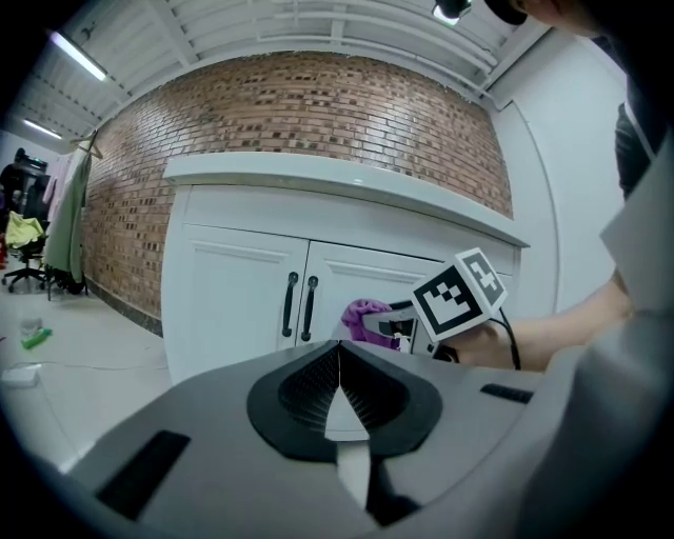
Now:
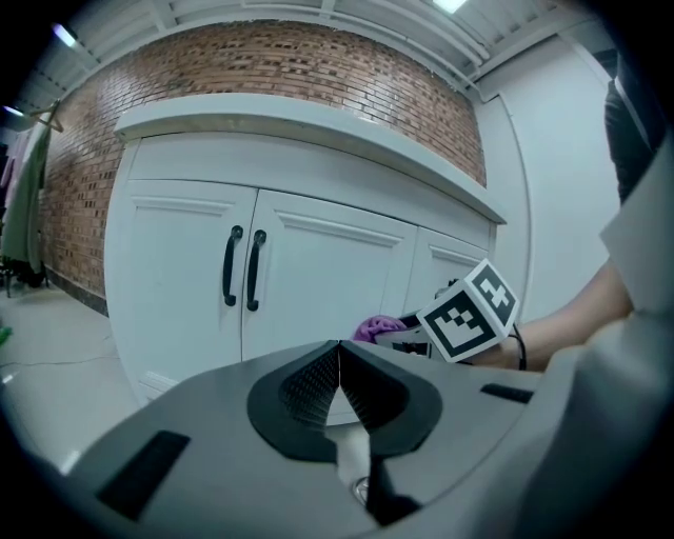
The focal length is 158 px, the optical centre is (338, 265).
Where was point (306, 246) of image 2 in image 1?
[352, 288]
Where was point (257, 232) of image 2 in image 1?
[310, 277]
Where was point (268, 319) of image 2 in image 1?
hidden
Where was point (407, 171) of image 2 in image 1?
[435, 214]
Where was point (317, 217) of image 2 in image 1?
[360, 263]
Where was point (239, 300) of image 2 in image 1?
[294, 332]
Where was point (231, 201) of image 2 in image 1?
[286, 251]
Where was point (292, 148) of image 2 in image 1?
[335, 203]
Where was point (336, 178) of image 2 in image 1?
[374, 228]
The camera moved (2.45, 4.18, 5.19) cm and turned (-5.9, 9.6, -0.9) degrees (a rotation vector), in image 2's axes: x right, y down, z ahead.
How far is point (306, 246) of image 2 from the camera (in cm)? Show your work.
In image 1: (352, 288)
Lens distortion: small
Without the rotation = (352, 288) rotated by (5.9, -9.6, 0.9) degrees = (325, 272)
Disparity in y = 272 - 246 = 26 px
Pixels from centre = 272 - 265 = 7 px
Depth = (focal length · move down - pixels from centre · move ahead) / disparity = (158 · 4.18 - 7 · 5.19) / 26 = (660.44 - 36.33) / 26 = 624.11 / 26 = 24.0 cm
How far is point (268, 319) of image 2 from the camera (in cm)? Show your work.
In image 1: hidden, so can't triangulate
Estimated depth ≈ 23.6 cm
